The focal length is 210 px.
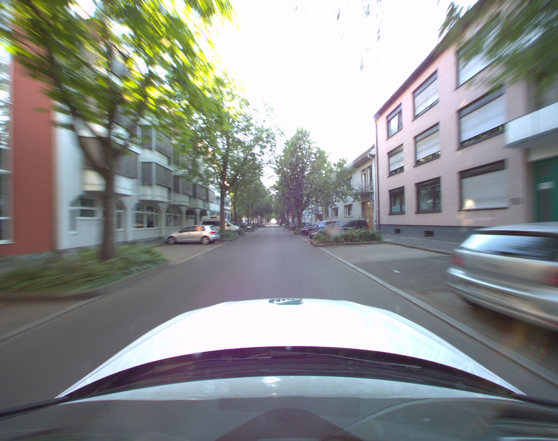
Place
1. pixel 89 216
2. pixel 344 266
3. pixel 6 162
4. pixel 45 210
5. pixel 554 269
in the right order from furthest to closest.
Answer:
1. pixel 89 216
2. pixel 45 210
3. pixel 6 162
4. pixel 344 266
5. pixel 554 269

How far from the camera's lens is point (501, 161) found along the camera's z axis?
335 inches

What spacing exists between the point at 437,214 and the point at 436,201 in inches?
35.9

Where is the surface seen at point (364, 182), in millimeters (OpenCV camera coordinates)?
(8610, -3791, 22060)

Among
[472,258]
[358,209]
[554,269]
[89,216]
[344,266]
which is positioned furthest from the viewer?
[358,209]

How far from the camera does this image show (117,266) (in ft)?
19.3

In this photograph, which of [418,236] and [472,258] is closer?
[472,258]

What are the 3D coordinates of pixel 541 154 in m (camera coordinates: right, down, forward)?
(9.03, -2.24, 7.30)

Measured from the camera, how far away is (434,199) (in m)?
12.2

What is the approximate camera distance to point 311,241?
15.0 metres

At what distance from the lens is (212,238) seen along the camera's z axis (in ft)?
52.5

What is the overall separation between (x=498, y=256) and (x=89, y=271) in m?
7.97

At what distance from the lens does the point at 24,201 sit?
29.7 ft

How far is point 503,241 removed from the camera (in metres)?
2.90

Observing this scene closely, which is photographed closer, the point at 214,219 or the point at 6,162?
the point at 6,162

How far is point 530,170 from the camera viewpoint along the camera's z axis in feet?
25.4

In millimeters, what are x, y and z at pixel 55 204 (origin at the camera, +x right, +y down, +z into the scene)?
(-11191, -724, 10269)

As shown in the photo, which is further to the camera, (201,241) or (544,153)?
(201,241)

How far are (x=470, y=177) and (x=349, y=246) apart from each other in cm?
656

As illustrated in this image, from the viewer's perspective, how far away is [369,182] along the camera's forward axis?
20021mm

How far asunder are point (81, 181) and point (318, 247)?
1374 centimetres

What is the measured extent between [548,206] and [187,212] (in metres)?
28.6

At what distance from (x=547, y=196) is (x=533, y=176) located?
2.72 feet
